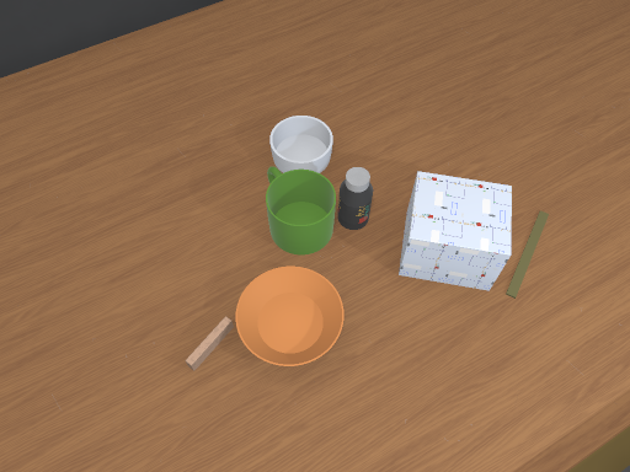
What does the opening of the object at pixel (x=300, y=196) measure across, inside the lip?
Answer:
About 0.083 meters.
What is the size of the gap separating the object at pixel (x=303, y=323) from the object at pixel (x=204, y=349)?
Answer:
About 0.009 meters.
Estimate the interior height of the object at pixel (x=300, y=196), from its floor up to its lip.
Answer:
About 0.068 meters.
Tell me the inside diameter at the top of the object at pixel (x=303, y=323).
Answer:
About 0.124 meters.
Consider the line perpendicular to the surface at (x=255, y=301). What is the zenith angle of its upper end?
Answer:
About 48 deg.
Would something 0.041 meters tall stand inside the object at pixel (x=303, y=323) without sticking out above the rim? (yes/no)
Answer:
No.
